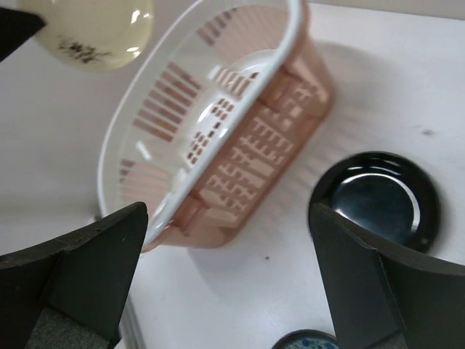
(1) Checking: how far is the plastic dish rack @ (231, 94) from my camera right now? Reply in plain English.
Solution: Estimated at 554 mm.
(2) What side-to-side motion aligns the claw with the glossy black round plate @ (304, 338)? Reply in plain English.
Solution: Approximately 83 mm right.
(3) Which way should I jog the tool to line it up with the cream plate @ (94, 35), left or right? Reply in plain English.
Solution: From what I can see, left.
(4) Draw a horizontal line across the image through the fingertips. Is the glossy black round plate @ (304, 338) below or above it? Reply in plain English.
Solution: The glossy black round plate @ (304, 338) appears below the fingertips in the image.
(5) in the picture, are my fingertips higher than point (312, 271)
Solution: Yes.
